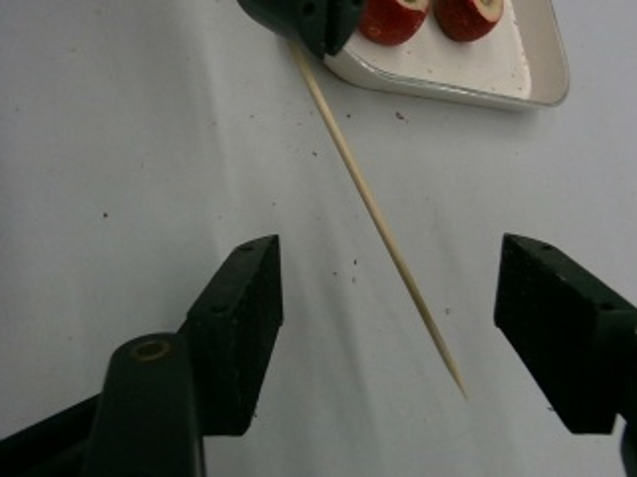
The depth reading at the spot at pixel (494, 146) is twenty centimetres.
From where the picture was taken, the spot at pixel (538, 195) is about twenty-one centimetres away.
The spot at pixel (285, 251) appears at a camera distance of fourteen centimetres.
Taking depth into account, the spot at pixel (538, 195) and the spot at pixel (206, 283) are seventeen centimetres apart.
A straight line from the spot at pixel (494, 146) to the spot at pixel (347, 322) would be twelve centimetres long.
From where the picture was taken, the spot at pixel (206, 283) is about twelve centimetres away.
